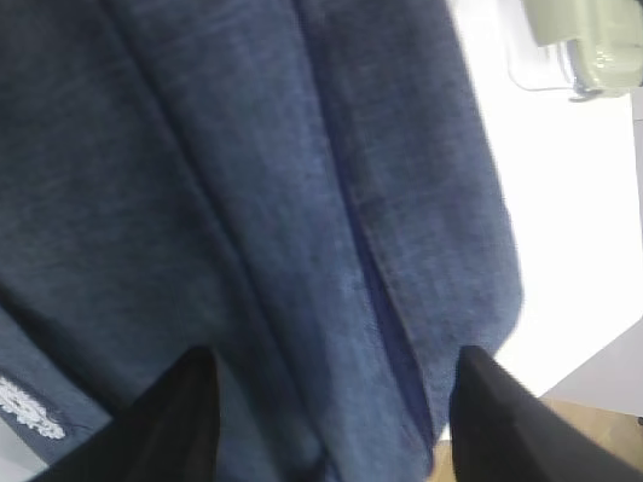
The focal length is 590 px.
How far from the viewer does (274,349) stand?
0.12m

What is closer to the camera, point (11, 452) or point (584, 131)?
point (11, 452)

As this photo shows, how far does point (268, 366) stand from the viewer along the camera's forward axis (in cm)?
12.0

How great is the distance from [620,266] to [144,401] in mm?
699

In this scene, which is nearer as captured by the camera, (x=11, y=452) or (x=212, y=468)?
(x=212, y=468)

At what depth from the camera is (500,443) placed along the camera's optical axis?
9.1cm

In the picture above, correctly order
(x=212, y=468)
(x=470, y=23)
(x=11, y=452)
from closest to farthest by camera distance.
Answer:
(x=212, y=468) → (x=11, y=452) → (x=470, y=23)

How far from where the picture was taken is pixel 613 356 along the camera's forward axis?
3.510 feet

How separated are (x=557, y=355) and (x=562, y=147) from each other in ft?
0.66

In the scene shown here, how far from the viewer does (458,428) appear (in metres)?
0.11

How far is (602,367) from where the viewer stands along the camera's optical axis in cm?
108.6

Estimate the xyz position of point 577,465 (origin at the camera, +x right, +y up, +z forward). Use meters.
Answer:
(0.033, -0.029, 0.077)

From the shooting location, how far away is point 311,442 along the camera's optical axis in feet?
0.41

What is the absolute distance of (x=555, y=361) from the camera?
1.894ft

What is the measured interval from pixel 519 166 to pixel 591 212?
15.9 cm

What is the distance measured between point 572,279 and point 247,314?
1.805ft

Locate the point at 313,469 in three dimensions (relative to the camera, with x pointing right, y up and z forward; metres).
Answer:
(-0.002, -0.048, 0.125)

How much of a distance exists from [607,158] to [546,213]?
15.3 cm

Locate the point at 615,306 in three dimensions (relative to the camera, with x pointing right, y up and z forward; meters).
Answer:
(0.333, -0.074, 0.678)

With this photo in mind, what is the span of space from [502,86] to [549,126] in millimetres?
90

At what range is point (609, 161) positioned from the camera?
2.155 ft

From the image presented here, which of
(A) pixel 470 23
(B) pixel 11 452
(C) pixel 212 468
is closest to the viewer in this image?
(C) pixel 212 468

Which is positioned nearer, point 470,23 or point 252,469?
point 252,469
